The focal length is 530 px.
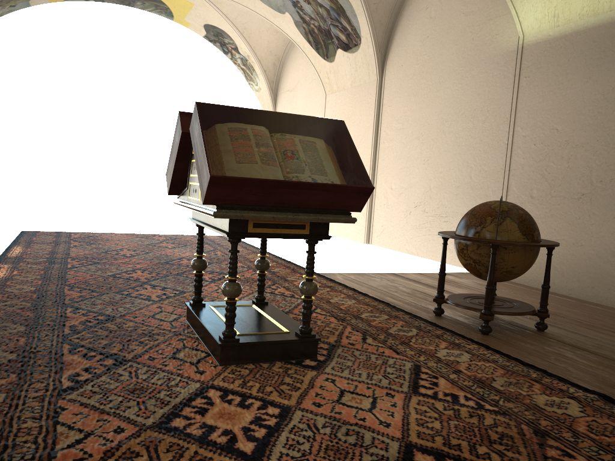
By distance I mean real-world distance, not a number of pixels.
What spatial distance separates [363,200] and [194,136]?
135 centimetres

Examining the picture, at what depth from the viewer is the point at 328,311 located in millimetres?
5948

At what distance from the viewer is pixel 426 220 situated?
11.6m

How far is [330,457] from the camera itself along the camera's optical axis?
2739 mm

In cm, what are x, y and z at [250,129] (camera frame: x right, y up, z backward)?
(-43, 83, -396)

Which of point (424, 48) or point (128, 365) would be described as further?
point (424, 48)

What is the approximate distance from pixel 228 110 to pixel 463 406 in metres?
2.70

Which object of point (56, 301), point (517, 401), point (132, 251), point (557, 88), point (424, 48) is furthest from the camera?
point (424, 48)

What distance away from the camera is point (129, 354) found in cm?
409

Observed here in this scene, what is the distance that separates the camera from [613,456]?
2.96m

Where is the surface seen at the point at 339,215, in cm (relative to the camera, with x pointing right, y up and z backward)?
(24, 20, -406)

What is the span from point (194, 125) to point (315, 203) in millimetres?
1076

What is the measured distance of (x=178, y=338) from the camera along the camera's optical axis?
15.0 feet

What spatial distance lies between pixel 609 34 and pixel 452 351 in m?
5.74

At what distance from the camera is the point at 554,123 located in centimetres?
846

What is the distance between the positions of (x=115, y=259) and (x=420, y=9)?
8.62 m

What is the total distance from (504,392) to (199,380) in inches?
85.5

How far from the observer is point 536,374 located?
14.0 ft

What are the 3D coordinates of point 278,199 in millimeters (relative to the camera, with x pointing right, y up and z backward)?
(-209, 298, -3813)

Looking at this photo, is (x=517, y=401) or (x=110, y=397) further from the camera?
(x=517, y=401)

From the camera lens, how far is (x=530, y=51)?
29.3ft

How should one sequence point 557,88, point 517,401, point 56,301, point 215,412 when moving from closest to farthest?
point 215,412 < point 517,401 < point 56,301 < point 557,88

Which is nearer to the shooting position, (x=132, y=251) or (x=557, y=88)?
(x=557, y=88)
